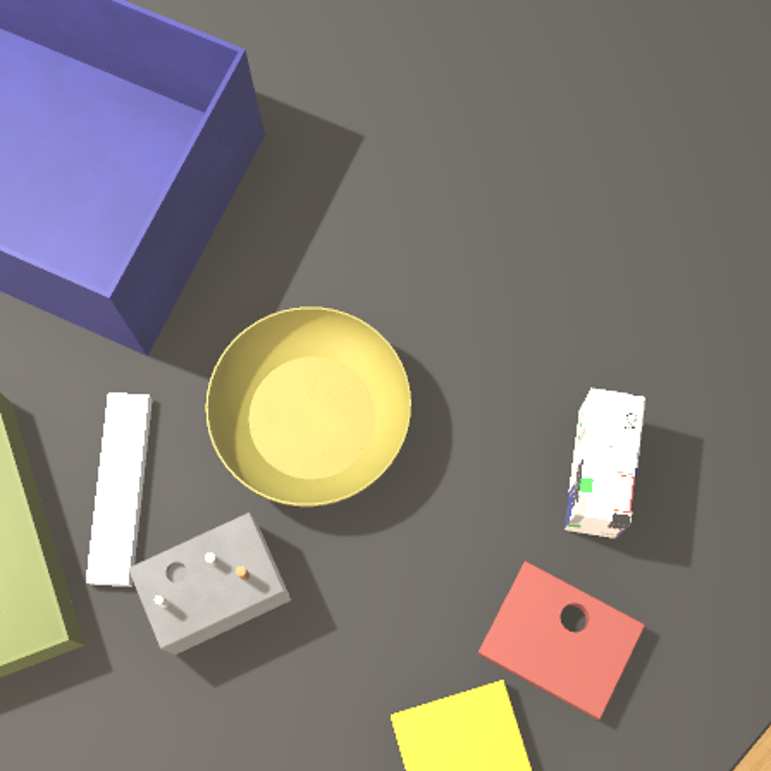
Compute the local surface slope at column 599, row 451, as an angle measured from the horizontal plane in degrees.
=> 0
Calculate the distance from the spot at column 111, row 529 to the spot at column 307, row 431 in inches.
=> 5
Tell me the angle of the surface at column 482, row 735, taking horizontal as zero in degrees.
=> 0
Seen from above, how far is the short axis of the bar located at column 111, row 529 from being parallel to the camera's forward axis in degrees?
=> 87
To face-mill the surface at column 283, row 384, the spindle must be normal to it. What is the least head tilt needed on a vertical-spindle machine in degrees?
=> 0
